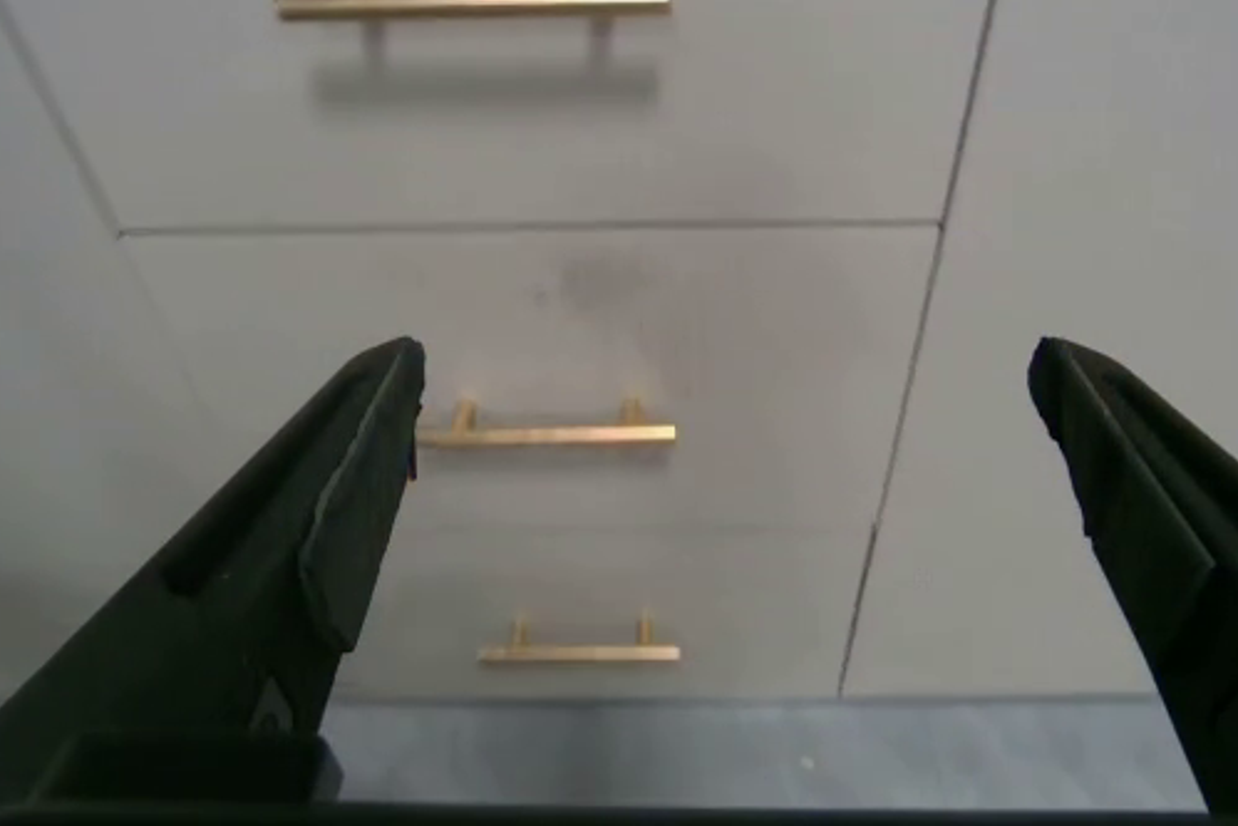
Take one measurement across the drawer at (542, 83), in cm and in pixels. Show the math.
Actual span ≈ 38.1 cm
Edge pixels: (45, 83), (966, 83)
Span in pixels = 966 − 45 = 921 px
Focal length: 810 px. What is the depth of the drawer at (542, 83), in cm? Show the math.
Distance from the camera = focal length × actual span ÷ span in pixels = 810 × 38.1 ÷ 921 = 33.5 cm
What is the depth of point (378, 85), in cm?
33.2
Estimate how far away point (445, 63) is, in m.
0.328
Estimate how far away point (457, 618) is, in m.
0.603
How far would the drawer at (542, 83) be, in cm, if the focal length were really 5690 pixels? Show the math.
Distance from the camera = focal length × actual span ÷ span in pixels = 5690 × 38.1 ÷ 921 = 235.4 cm
